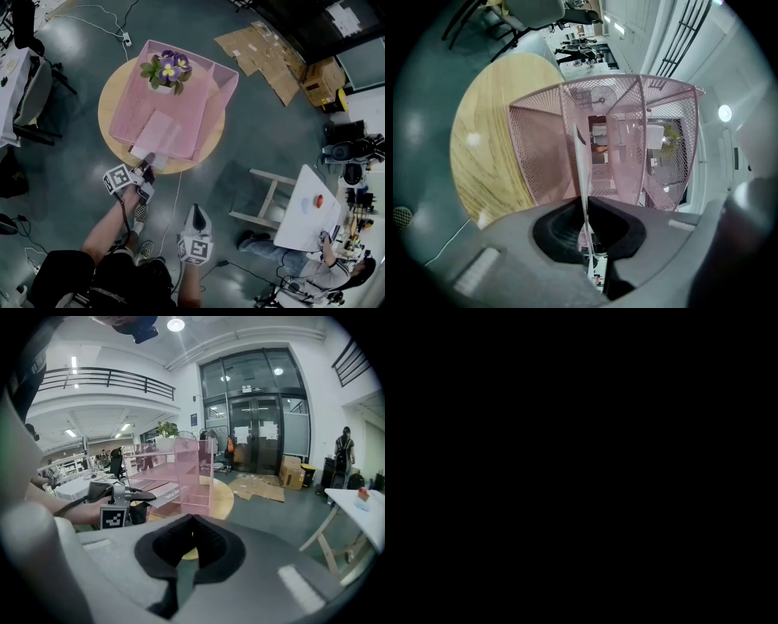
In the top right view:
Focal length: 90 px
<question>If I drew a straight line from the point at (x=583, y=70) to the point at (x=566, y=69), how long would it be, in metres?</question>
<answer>0.74 metres</answer>
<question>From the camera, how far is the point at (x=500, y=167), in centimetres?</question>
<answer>10 centimetres</answer>
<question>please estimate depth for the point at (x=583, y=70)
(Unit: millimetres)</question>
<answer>2768 millimetres</answer>
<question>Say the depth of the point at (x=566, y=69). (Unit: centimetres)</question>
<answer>288 centimetres</answer>
